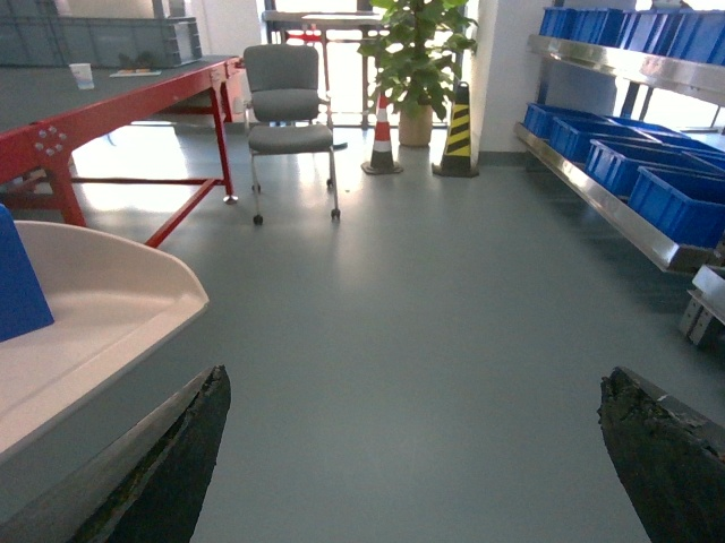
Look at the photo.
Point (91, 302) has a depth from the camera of 32 cm.
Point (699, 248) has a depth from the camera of 160 cm.
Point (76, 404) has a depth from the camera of 24 cm.
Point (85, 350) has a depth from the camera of 28 cm.
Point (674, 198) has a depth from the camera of 166 cm.
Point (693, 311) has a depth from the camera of 172 cm.
